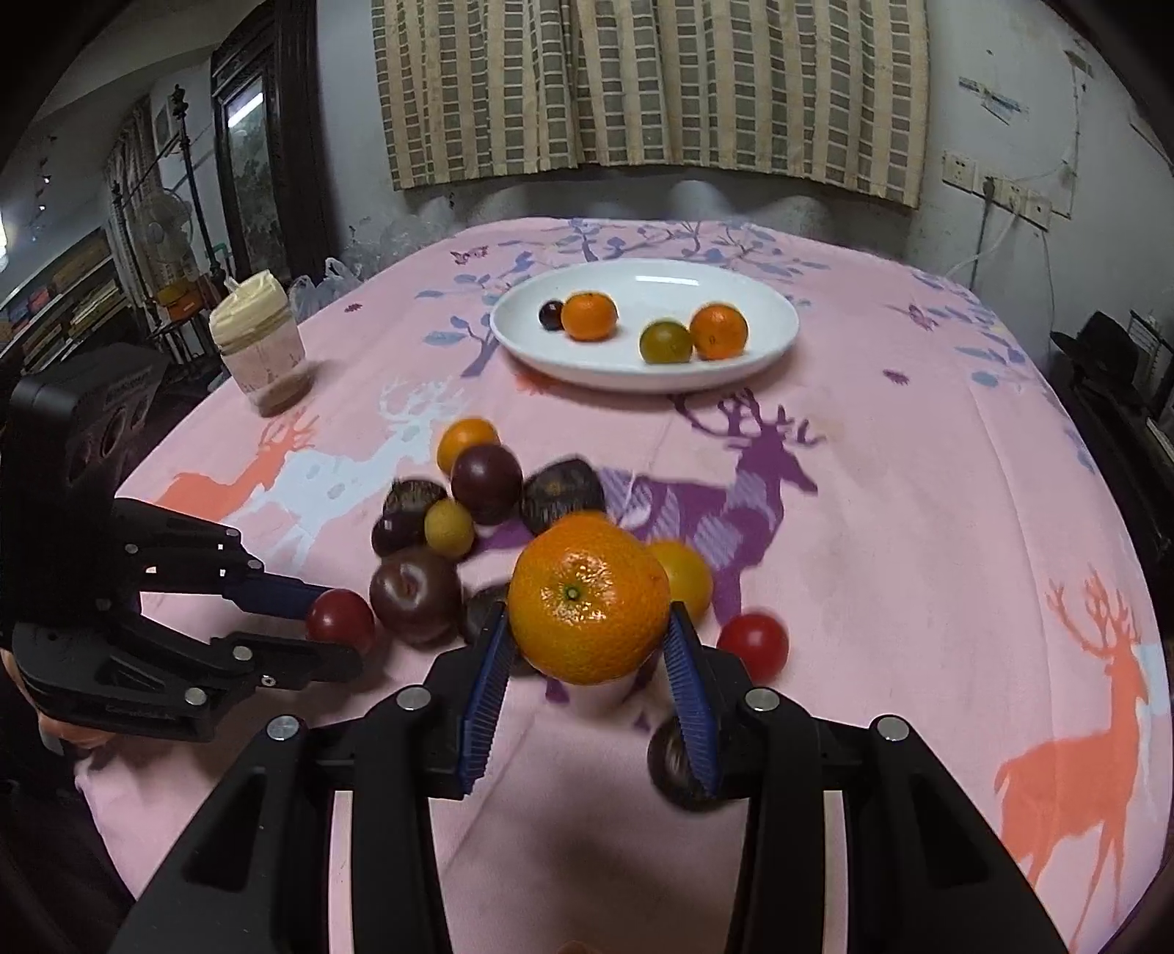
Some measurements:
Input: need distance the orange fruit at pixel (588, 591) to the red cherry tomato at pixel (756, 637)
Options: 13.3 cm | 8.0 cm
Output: 8.0 cm
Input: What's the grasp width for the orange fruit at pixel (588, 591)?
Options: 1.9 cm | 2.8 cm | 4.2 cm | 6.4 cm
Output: 4.2 cm
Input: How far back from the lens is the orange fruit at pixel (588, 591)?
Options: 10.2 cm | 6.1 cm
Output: 10.2 cm
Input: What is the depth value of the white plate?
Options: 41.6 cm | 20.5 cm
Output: 41.6 cm
